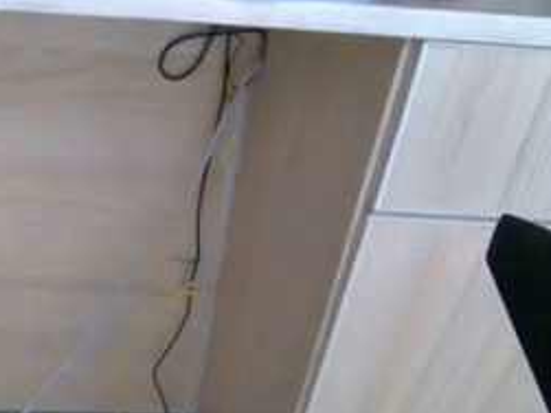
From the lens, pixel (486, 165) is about 0.518 m away.
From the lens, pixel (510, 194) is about 0.530 m away.
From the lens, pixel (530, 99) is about 0.497 m away.
